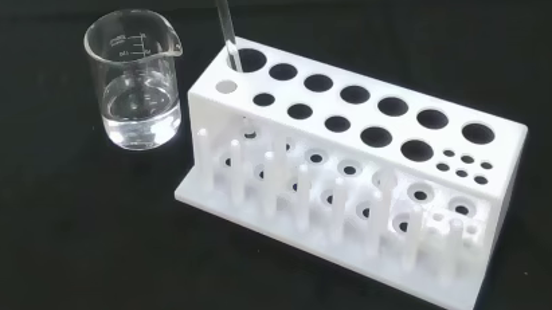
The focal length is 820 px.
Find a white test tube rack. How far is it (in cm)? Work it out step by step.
Location: (370, 173)
Endpoints: (191, 120), (501, 223)
Size in the image = √((501 − 191)² + (223 − 120)²) = 327 px
Physical size ≈ 22.8 cm
Distance from the camera = focal length × physical size ÷ size in the image = 820 × 22.8 ÷ 327 = 57.2 cm
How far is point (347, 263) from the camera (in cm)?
57.8
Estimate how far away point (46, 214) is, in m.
0.62
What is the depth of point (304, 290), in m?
0.57
